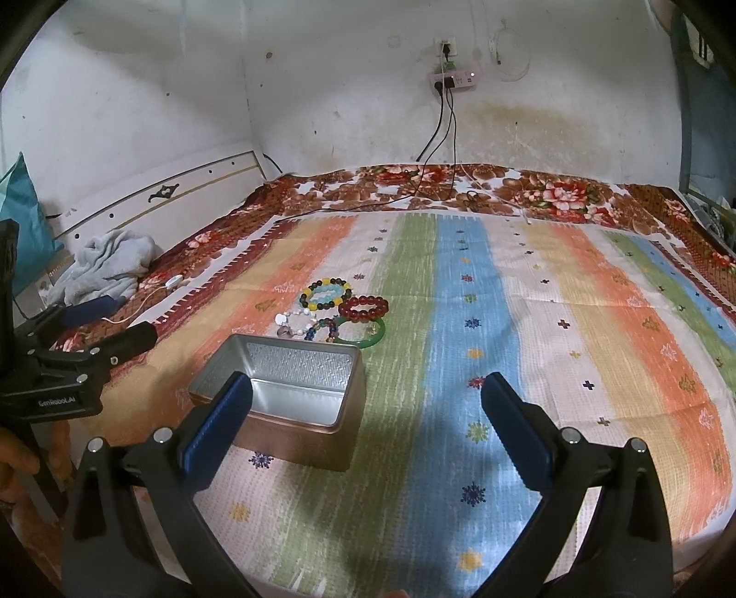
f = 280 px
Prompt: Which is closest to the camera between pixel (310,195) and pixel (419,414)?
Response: Pixel (419,414) is the nearer one.

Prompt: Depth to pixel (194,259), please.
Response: About 66.1 cm from the camera.

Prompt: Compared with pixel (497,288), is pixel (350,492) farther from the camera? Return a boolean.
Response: False

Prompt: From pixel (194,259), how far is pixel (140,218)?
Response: Looks like 34.5 cm.

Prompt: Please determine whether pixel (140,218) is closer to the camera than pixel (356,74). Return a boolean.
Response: True

